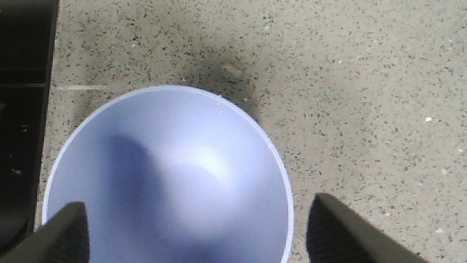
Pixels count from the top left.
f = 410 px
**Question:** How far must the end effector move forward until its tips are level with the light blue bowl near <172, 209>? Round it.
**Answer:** 16 centimetres

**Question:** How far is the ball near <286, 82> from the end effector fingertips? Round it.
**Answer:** I can't find the ball in this picture.

